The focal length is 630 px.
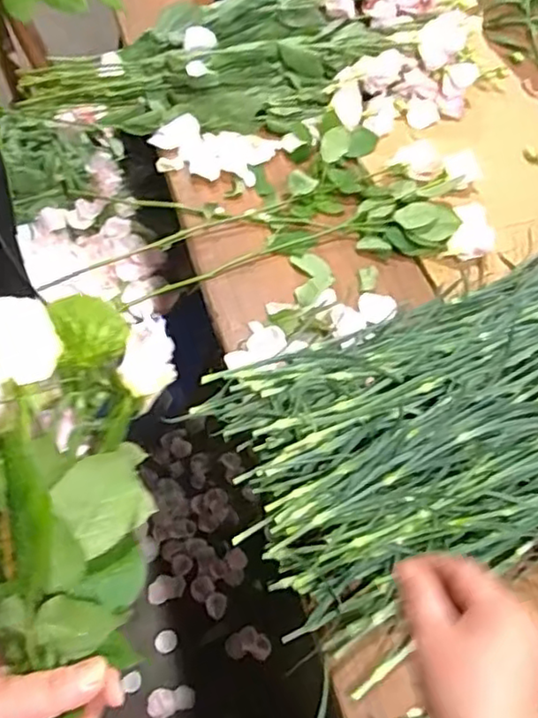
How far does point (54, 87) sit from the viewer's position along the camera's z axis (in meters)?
0.880

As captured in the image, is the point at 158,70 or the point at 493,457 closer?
the point at 493,457

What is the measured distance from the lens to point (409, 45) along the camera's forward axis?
0.895 meters

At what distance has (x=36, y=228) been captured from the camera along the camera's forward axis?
1.014 meters

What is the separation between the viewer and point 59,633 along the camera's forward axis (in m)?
0.336

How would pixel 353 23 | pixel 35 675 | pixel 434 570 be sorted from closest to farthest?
pixel 35 675, pixel 434 570, pixel 353 23

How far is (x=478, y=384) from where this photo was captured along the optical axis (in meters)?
0.625

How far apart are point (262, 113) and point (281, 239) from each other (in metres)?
0.206

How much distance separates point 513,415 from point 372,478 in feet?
0.502

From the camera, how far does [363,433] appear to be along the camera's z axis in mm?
605

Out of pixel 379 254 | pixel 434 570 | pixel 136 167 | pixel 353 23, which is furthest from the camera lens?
pixel 136 167

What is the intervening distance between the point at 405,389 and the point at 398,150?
405 mm

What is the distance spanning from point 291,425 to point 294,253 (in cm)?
27.1

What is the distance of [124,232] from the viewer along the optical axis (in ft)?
3.414

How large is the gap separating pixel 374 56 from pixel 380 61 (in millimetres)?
11

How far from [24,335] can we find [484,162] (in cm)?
74.4

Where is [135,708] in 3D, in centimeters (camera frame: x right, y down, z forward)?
(-26.3, 68.1, 121.0)

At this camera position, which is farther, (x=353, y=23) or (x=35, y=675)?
(x=353, y=23)

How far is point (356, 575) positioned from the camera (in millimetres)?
585

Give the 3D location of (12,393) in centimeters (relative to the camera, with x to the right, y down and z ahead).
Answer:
(-15.2, 2.1, 36.4)

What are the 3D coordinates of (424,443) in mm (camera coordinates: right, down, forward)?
(142, 79, 601)

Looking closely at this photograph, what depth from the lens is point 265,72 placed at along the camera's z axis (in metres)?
0.885
